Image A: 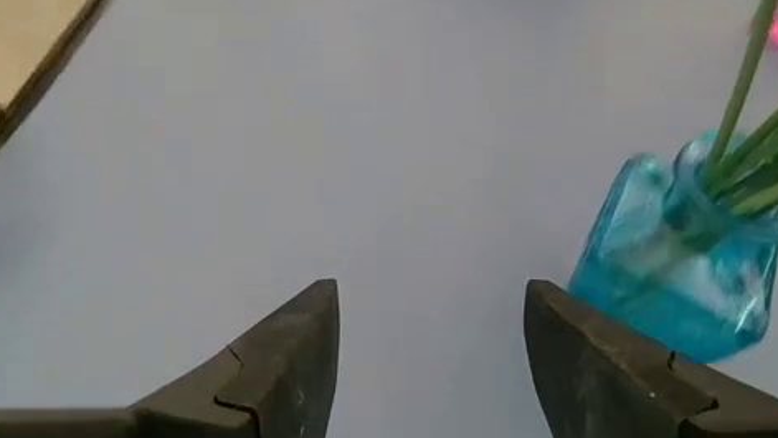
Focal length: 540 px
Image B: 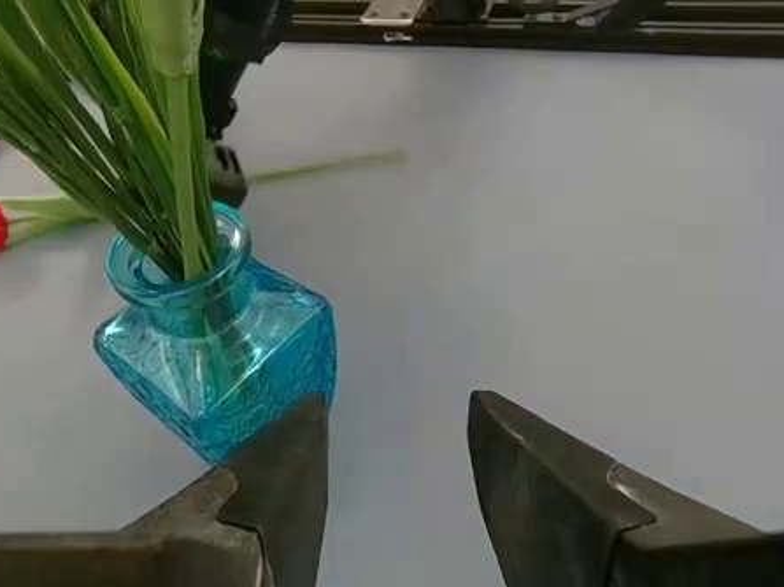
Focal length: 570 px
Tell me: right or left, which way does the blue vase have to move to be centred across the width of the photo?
right
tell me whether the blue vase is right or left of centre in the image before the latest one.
right
